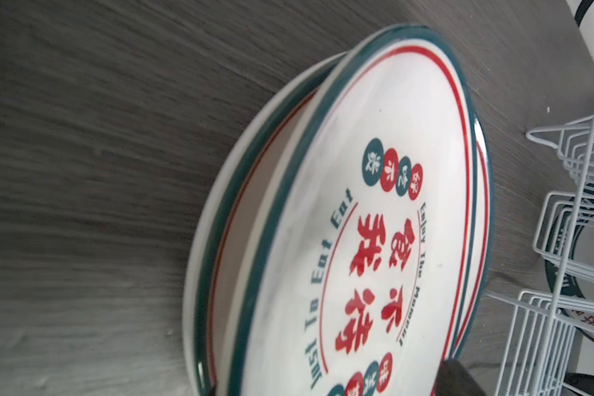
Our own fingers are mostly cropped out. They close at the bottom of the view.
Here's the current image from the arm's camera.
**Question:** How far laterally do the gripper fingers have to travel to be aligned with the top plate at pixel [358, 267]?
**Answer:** Right: 0.9 cm

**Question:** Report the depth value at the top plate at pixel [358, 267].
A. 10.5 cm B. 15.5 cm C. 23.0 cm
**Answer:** B. 15.5 cm

